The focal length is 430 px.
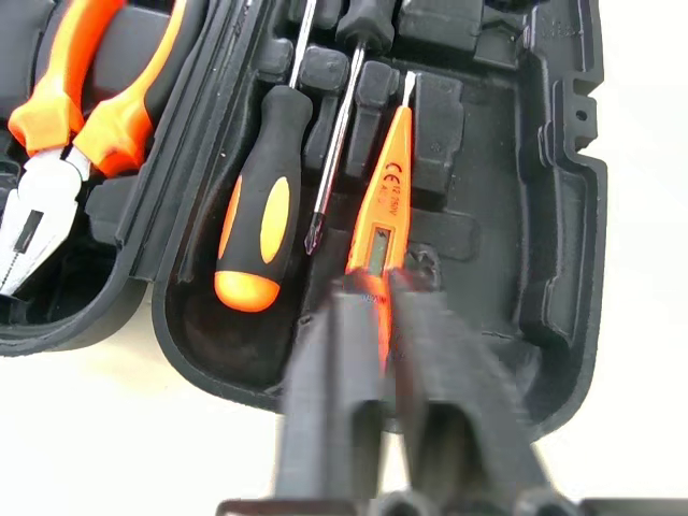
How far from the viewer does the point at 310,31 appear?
0.176 meters

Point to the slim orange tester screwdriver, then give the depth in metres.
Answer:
(386,199), 0.143 metres

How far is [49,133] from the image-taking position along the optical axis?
14.1 cm

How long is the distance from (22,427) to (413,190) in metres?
0.157

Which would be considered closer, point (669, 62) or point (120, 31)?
point (120, 31)

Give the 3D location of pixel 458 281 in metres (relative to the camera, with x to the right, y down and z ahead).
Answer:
(0.043, 0.008, 0.160)

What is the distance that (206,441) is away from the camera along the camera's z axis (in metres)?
0.143

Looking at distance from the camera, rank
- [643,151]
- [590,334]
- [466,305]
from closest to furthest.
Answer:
[590,334], [466,305], [643,151]

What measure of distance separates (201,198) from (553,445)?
15.1cm

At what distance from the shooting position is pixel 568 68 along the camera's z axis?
175 mm

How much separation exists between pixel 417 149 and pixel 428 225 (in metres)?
0.029

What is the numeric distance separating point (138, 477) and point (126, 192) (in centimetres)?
9.4

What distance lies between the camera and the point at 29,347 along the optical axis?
0.394 feet

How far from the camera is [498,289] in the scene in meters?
0.160

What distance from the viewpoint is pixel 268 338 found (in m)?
0.139

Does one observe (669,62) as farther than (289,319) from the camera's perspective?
Yes

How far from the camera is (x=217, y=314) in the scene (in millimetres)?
142

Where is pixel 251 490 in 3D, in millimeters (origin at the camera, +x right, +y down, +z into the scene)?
(-31, 76, 139)
